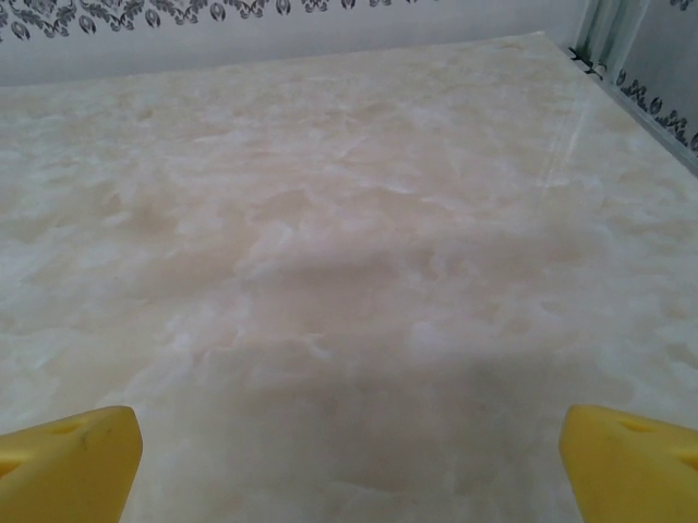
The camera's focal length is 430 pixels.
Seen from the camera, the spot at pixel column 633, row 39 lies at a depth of 40.3 cm.
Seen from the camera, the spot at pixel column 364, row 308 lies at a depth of 21.0 cm.
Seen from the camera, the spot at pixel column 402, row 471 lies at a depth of 15.9 cm.
